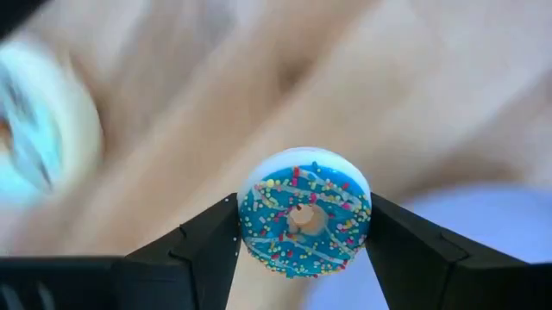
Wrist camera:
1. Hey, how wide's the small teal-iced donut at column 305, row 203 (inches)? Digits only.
1.7
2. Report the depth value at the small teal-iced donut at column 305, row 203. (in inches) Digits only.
3.4
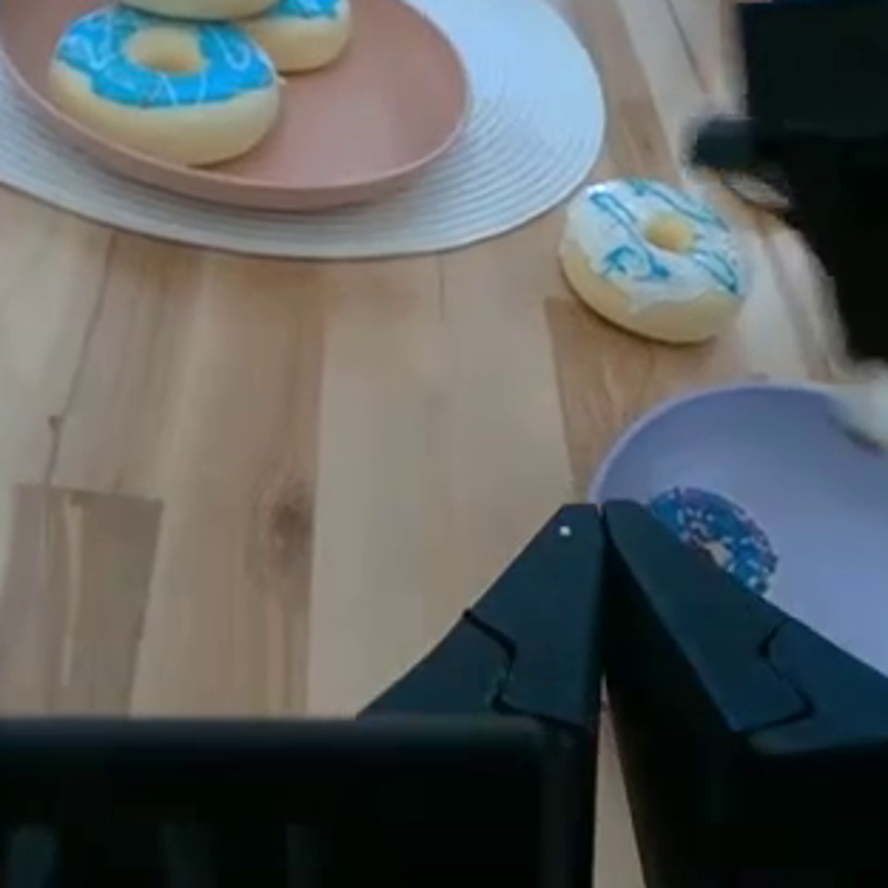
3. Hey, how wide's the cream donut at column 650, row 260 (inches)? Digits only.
3.1
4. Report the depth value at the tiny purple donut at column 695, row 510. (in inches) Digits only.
11.9
